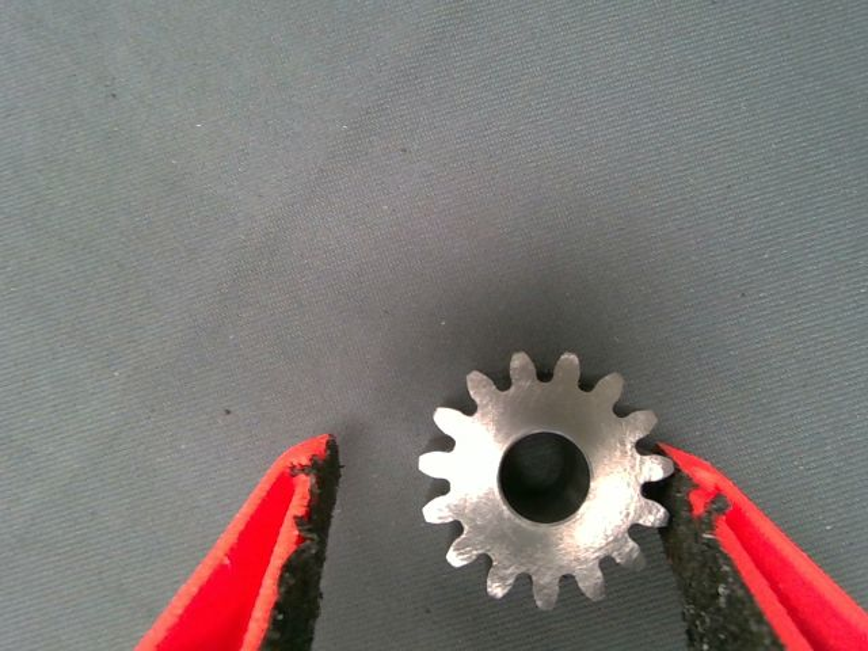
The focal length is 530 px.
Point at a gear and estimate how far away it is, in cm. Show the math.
Position in the image: (540, 548)
Opposite edges: (545, 381), (545, 608)
Apparent span = 608 − 381 = 227 px
True span ≈ 3.9 cm
Depth = focal length × true span ÷ apparent span = 530 × 3.9 ÷ 227 = 9.1 cm
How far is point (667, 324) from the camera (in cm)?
10.8
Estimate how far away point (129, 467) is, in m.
0.109
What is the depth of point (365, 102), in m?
0.115
